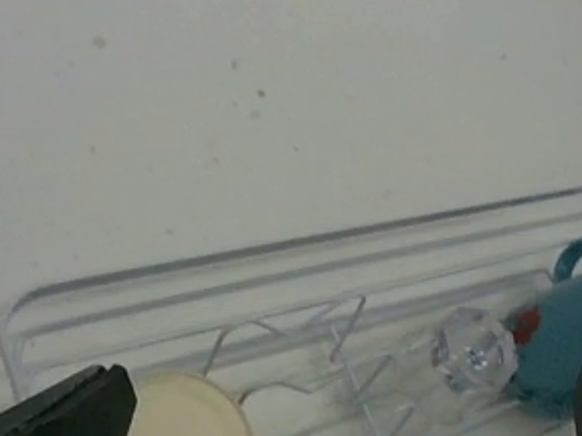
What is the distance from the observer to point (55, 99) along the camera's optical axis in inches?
19.52

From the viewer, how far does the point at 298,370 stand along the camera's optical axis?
1.506ft

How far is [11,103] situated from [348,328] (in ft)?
0.774

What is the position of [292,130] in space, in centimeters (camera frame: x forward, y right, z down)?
(55.4, 0.2, -5.9)

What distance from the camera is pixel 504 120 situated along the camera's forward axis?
646 mm

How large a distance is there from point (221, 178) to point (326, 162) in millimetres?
80

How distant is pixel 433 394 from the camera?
1.598 ft

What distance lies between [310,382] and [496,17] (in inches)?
16.46

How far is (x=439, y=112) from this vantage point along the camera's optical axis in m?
0.622

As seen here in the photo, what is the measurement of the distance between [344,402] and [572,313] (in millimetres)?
144

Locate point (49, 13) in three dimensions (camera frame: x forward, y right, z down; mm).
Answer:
(528, -150, -127)

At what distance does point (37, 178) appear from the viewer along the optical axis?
1.522 feet

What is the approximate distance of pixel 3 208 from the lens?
447 millimetres

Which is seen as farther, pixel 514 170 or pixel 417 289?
pixel 514 170

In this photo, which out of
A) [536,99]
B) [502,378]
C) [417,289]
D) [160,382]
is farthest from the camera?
[536,99]

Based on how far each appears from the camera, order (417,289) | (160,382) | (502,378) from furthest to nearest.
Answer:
(417,289), (502,378), (160,382)

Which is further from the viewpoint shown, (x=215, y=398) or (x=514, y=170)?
(x=514, y=170)

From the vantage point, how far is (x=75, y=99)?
0.501m

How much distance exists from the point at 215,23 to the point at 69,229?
20.1cm

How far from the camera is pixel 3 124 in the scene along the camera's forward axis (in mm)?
474

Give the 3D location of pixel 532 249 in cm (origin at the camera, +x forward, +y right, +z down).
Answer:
(58.2, 18.3, 2.3)

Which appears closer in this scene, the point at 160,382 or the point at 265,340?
the point at 160,382

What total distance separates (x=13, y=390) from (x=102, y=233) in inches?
4.45
